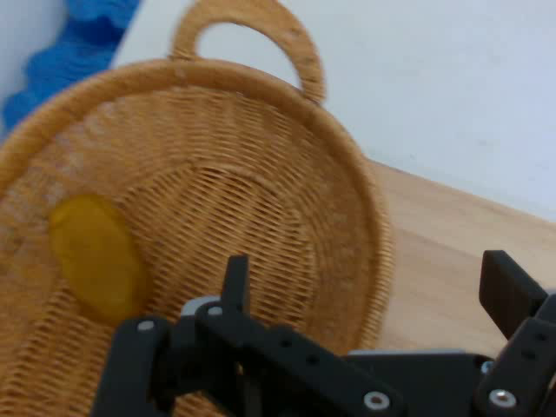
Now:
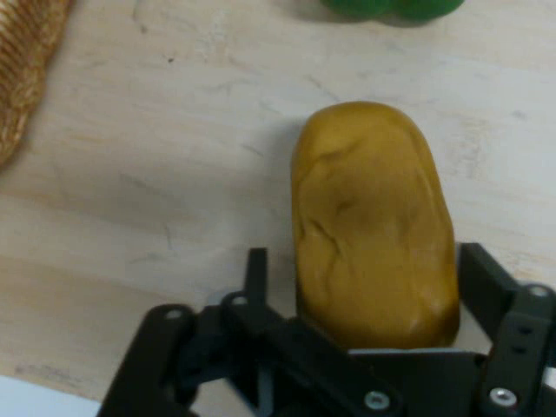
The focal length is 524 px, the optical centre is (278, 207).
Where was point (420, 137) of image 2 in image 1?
out of view
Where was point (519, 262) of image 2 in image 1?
out of view
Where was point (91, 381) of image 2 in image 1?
out of view
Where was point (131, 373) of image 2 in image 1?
on the gripper
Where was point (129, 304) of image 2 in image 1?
out of view
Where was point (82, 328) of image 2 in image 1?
out of view
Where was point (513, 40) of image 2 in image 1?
out of view
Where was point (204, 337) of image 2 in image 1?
moved
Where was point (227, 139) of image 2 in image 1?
out of view
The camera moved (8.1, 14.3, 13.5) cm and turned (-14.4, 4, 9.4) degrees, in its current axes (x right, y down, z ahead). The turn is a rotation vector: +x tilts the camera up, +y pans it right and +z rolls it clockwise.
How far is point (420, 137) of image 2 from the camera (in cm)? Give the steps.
Same point in image 1: out of view, so can't triangulate
Depth by eye ≈ 18.0 cm
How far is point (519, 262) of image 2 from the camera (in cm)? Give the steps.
Same point in image 1: out of view, so can't triangulate
Depth by eye ≈ 19.8 cm
